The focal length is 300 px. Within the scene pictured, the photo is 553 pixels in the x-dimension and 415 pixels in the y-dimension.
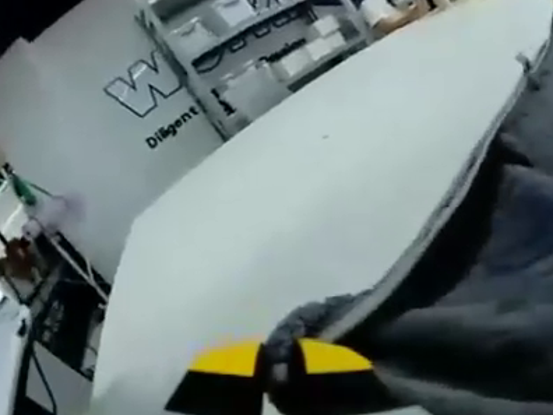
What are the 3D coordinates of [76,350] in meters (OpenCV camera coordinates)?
(-1.373, 0.958, 1.471)

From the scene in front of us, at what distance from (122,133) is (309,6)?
2212mm

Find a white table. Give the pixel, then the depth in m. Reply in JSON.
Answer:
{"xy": [313, 194], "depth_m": 0.335}

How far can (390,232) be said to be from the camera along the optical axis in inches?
8.46

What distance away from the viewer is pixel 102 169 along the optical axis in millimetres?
2209

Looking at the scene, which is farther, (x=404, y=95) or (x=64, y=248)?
(x=64, y=248)

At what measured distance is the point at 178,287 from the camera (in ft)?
1.159

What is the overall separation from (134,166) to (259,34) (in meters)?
1.687

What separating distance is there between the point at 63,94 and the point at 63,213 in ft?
3.436

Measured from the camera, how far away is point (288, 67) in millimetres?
2125

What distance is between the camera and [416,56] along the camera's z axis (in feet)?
1.832

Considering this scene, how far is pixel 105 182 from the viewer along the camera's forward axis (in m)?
2.237

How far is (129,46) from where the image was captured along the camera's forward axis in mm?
2074

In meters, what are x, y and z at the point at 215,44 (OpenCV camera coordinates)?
(-0.446, -1.160, 1.830)

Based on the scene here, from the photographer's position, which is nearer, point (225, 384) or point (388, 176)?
point (225, 384)

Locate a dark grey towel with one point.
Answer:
(550, 235)

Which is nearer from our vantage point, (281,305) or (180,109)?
(281,305)

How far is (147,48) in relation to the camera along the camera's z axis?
7.033 feet

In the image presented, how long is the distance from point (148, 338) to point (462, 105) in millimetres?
467
